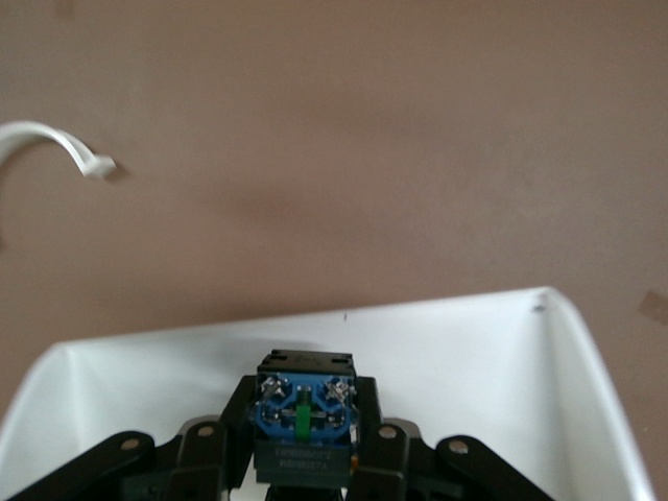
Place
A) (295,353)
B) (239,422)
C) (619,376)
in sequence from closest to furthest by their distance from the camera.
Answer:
(239,422) < (295,353) < (619,376)

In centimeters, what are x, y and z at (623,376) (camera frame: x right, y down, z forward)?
(27.5, 11.9, 38.3)

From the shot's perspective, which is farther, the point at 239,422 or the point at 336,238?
the point at 336,238

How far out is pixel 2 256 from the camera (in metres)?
0.47

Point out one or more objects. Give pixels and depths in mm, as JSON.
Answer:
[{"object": "button", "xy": [300, 416], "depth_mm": 130}]

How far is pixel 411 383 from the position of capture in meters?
0.28

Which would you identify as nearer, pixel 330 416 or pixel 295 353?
pixel 330 416

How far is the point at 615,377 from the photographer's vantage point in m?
0.38

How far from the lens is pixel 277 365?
0.471 feet

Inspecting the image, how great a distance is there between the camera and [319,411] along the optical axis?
133mm

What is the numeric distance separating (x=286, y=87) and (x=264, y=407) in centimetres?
36.8

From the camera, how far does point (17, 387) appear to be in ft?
1.51

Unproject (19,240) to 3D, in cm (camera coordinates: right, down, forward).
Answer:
(-36.7, -1.3, 46.2)

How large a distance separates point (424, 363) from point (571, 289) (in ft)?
0.66

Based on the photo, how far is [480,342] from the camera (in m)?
0.22

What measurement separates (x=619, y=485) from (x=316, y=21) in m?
0.45

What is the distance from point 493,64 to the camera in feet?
1.31

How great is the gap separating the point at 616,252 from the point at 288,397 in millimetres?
381
